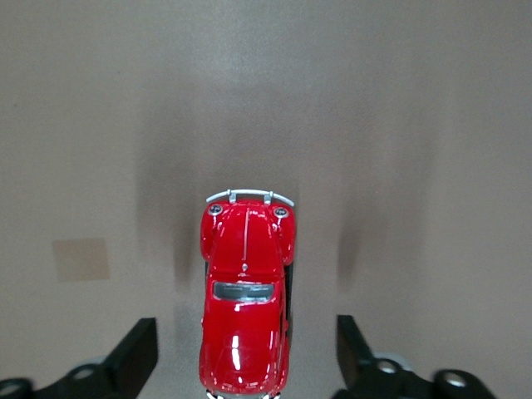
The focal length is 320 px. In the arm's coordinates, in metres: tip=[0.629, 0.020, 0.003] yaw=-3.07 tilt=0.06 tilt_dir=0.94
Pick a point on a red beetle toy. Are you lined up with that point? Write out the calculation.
Red beetle toy: at (244, 302)
Where the gripper would land: (248, 324)
Error right in the image ≈ 0.002 m
Error up in the image ≈ 0.022 m
Image right, in the arm's axes = (cos(yaw), sin(yaw)) = (cos(-3.07), sin(-3.07)) = (-0.997, -0.072)
Image up, in the arm's axes = (-sin(yaw), cos(yaw)) = (0.072, -0.997)
Move = error right × image right + error up × image up = 0.002 × (-0.997, -0.072) + 0.022 × (0.072, -0.997) = (0.000, -0.022) m
Target = tip + move = (0.629, 0.020) + (0.000, -0.022) = (0.629, -0.002) m
Length of the move = √(0.000² + (-0.022)²) = 0.022 m
Lined up (within 0.02 m)? 0.022 ≥ 0.02, so no
